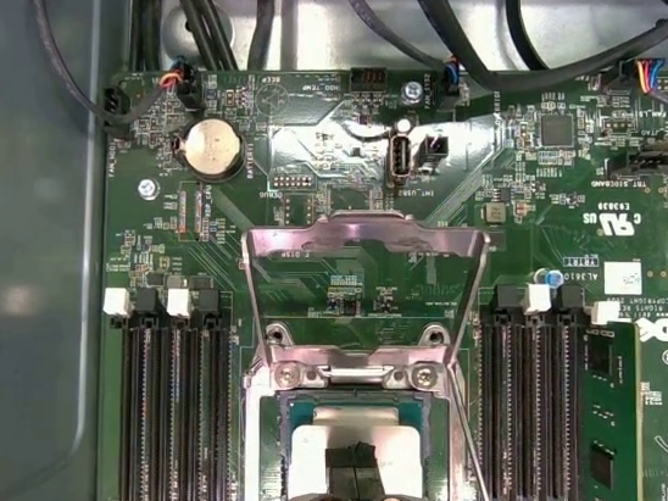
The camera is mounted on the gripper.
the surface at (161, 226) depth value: 17.2 centimetres.
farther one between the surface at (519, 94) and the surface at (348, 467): The surface at (519, 94).
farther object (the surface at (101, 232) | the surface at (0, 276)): The surface at (101, 232).
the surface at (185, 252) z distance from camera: 17.1 centimetres.
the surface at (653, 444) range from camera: 16.6 centimetres.
